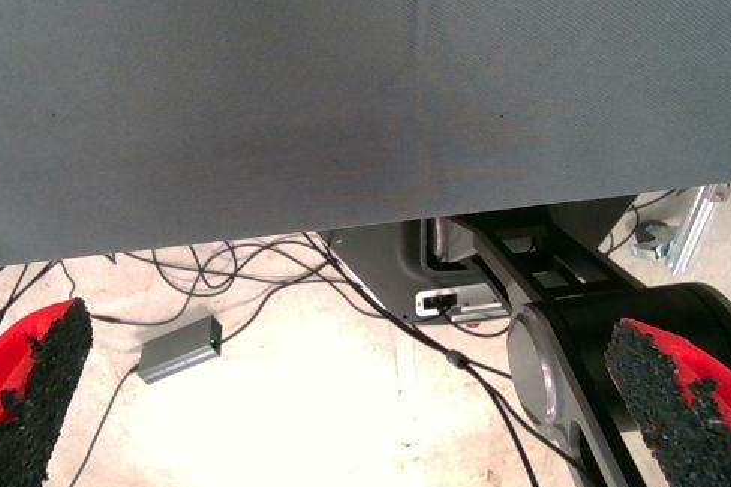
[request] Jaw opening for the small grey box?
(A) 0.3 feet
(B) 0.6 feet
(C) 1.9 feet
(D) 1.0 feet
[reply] A
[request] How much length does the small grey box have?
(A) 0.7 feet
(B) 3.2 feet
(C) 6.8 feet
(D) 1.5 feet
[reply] A
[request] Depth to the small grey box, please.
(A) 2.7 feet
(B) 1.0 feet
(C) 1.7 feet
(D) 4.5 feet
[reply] D
